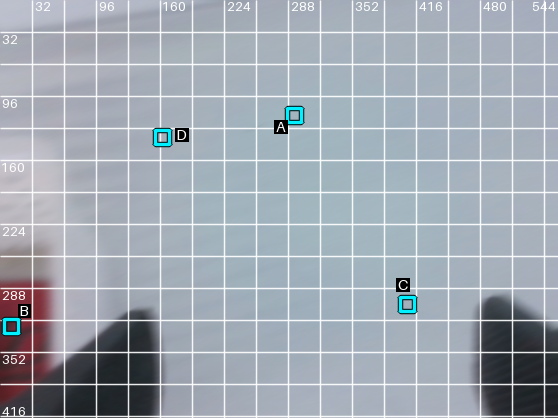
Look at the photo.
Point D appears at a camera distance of 17.2 inches.
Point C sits 15.5 inches from the camera.
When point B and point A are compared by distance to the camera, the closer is point B.
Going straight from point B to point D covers 7.0 inches.
